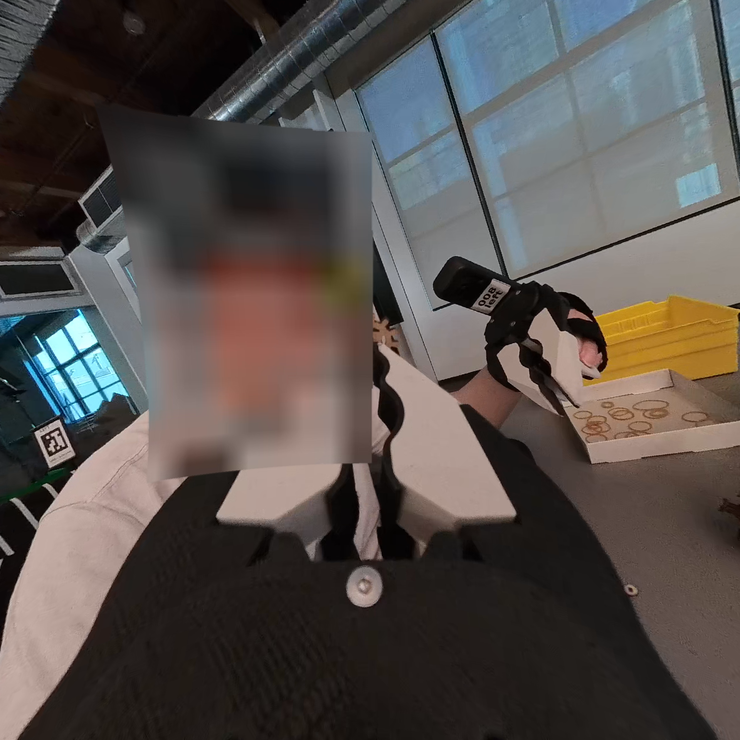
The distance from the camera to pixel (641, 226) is 2.4 metres.
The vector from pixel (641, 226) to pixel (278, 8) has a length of 3.1 metres.
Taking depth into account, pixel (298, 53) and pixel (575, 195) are 2.3 metres apart.
